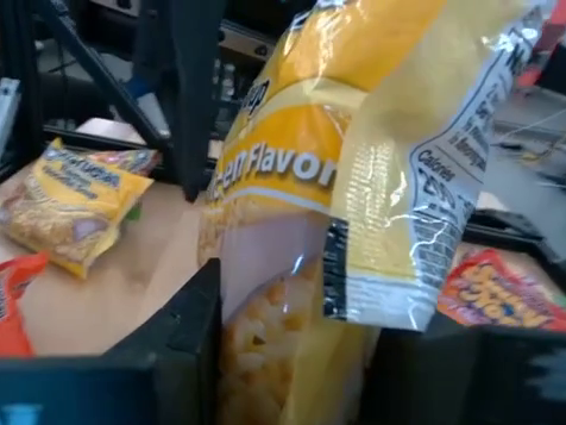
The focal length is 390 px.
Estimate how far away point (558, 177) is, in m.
3.053
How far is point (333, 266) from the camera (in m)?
0.061
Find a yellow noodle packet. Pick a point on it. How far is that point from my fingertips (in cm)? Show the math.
Where the fingertips would meet: pixel (264, 279), depth: about 10.9 cm
Yellow noodle packet: pixel (60, 214), depth: about 37.0 cm
Ahead = object depth - fingertip depth = 37.0 - 10.9 = 26.1 cm
Right of the fingertips: about -17.2 cm
Down from the fingertips: about -1.7 cm
Total distance = sqrt(ahead^2 + right^2 + down^2) = sqrt(26.1^2 + (-17.2)^2 + (-1.7)^2) = 31.3 cm
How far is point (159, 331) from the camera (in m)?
0.064
